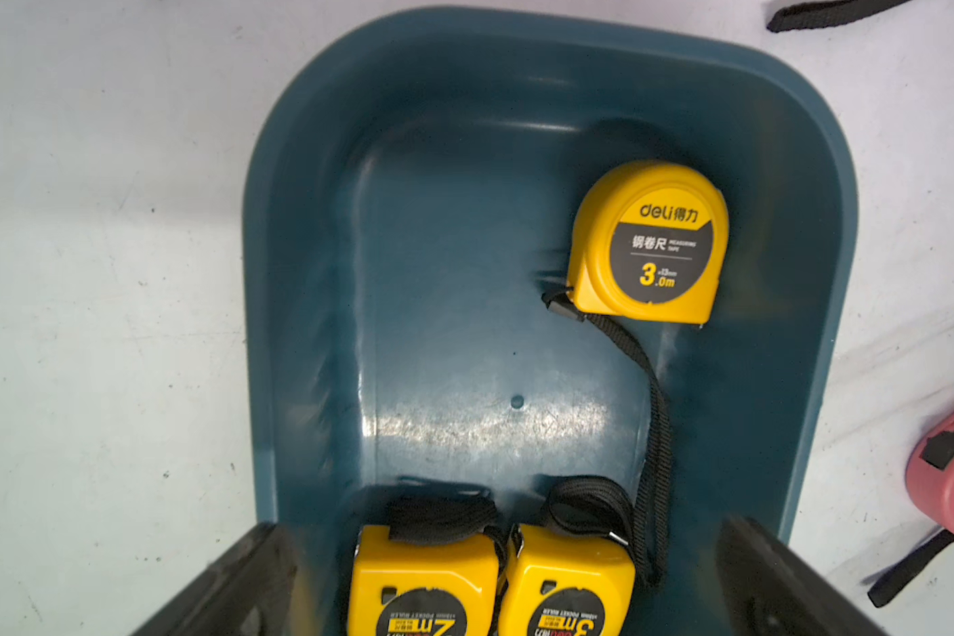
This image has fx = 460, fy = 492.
How much up or down, in gripper terms, separates the jaws' aim from the small yellow tape measure @ x=652, y=215?
(a) 0.04 m up
(b) 0.04 m down
Answer: a
How much lateral travel brings the tool tip in line with the small yellow tape measure @ x=652, y=215?
(a) 0.06 m left
(b) 0.06 m right
Answer: b
How far from the camera would you say the small yellow tape measure @ x=652, y=215 is?
(a) 0.16 m
(b) 0.08 m
(c) 0.11 m
(d) 0.22 m
Answer: a
